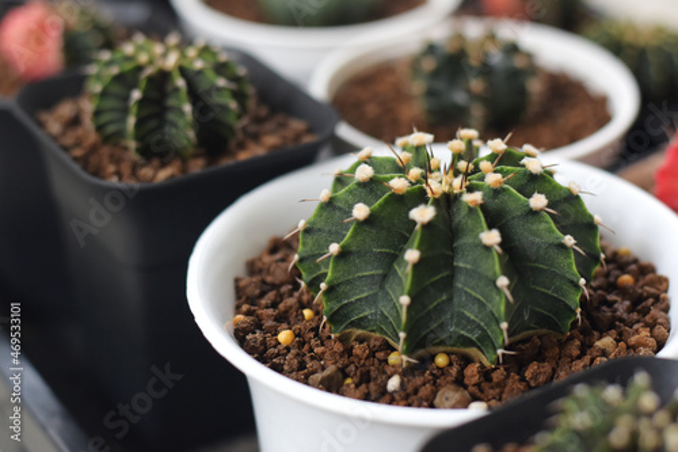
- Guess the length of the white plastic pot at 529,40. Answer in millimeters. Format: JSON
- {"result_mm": 93}
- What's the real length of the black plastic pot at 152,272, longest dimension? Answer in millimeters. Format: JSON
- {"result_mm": 95}
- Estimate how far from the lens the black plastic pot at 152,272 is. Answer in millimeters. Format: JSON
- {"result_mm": 287}
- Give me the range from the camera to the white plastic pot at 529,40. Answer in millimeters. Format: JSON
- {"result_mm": 384}
